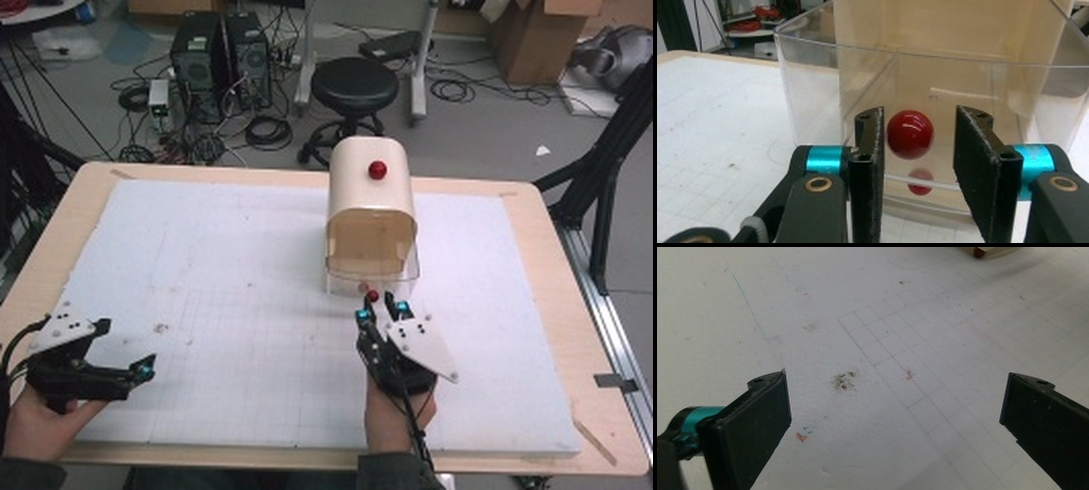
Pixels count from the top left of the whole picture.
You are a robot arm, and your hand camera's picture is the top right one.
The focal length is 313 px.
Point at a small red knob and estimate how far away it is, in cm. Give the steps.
Location: (910, 134)
Edge pixels: (910, 109), (910, 159)
Apparent size = 159 − 109 = 50 px
True size ≈ 1.9 cm
Distance from the camera = focal length × true size ÷ apparent size = 313 × 1.9 ÷ 50 = 11.9 cm
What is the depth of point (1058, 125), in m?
0.11
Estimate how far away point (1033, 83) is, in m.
0.10
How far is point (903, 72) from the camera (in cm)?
11.7
